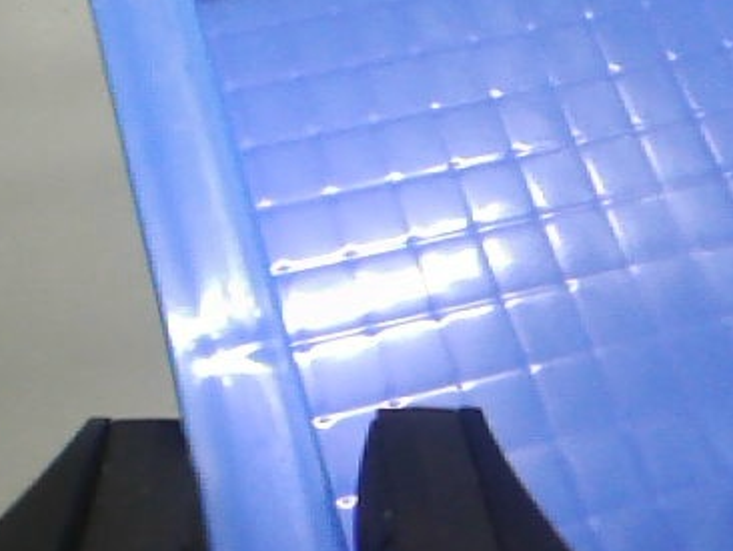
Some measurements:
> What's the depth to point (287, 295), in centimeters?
Somewhere near 29.5 centimeters.
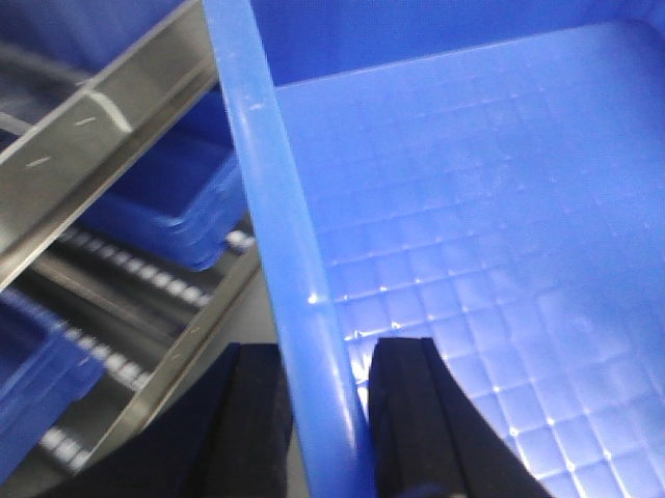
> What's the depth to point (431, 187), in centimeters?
Somewhere near 31.7 centimeters.
